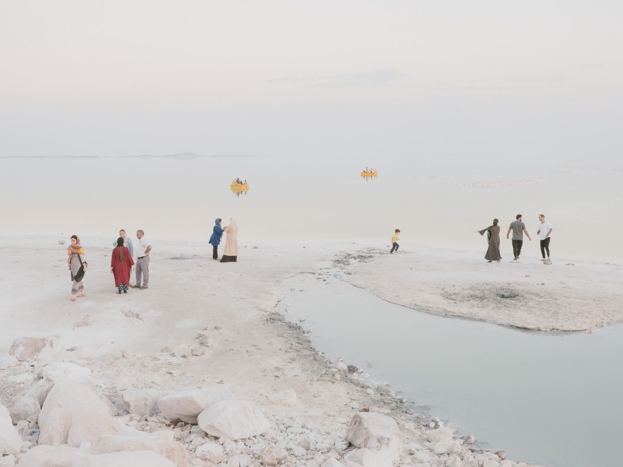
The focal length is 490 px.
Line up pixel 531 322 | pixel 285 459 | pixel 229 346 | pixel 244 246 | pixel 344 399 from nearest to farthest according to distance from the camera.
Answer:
1. pixel 285 459
2. pixel 344 399
3. pixel 229 346
4. pixel 531 322
5. pixel 244 246

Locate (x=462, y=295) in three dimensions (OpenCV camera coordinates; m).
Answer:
(4.04, 1.66, 13.17)

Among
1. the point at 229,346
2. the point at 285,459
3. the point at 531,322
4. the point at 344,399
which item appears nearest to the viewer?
the point at 285,459

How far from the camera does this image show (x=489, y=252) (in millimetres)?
17234

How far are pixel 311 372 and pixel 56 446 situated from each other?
4419mm

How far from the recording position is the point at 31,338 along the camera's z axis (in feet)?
27.9

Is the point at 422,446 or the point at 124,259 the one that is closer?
the point at 422,446

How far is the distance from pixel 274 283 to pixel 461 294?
5.25 meters

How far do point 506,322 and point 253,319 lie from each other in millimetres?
5816

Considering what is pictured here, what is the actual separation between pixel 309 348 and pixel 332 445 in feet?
12.6

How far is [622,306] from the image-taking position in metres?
12.1

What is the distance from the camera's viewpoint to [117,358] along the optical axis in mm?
8602

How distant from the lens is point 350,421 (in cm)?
632

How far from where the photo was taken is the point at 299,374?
8352mm

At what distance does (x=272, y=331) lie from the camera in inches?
412

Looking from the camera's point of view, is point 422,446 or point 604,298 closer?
point 422,446

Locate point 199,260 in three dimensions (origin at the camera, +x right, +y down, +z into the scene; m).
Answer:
(-3.92, 0.93, 17.25)

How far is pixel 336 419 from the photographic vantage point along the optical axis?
6.76 metres

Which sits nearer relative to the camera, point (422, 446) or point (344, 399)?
point (422, 446)

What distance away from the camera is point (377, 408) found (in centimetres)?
729

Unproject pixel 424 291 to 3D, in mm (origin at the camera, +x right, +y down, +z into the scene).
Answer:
(3131, 1604, 13680)

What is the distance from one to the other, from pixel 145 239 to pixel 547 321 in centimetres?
998

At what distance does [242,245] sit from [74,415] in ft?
53.7
